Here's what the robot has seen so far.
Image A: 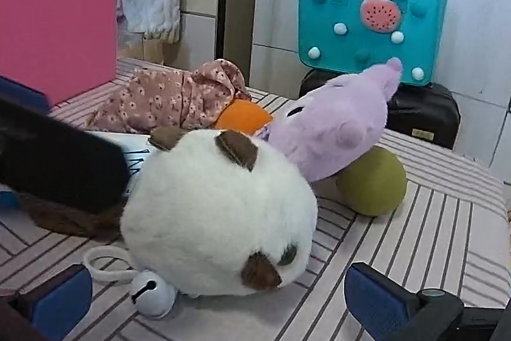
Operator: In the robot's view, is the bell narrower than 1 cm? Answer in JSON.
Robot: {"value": false}
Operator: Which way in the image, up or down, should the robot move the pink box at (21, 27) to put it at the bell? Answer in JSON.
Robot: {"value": "down"}
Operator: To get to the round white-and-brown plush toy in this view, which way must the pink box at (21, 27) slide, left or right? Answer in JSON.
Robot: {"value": "right"}
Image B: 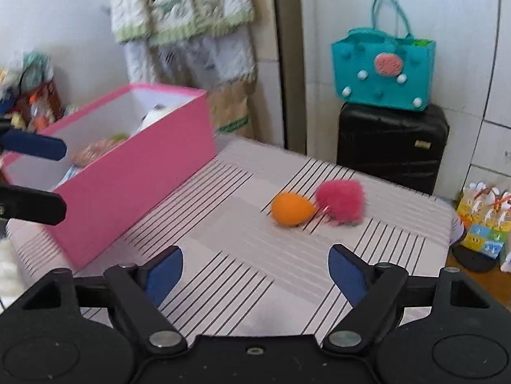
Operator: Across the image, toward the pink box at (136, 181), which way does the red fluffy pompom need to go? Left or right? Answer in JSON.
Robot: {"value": "left"}
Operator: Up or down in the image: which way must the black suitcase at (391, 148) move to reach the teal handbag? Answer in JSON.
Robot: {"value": "up"}
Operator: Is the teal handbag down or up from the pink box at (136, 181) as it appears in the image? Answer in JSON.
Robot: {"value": "up"}
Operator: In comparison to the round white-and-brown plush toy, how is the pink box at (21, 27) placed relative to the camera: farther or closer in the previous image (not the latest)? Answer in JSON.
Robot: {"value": "farther"}
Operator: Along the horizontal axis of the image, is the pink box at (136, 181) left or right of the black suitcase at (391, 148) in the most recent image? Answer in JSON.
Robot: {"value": "left"}
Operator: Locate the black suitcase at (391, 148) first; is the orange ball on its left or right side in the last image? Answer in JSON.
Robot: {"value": "left"}
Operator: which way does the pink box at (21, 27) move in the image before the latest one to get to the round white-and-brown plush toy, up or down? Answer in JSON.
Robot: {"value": "down"}
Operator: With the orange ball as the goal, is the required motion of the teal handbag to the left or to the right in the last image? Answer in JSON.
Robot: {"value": "left"}
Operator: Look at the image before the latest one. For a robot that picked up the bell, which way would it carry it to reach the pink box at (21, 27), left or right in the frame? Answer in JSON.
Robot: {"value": "left"}
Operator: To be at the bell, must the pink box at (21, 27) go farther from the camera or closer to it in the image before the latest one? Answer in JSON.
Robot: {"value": "closer"}
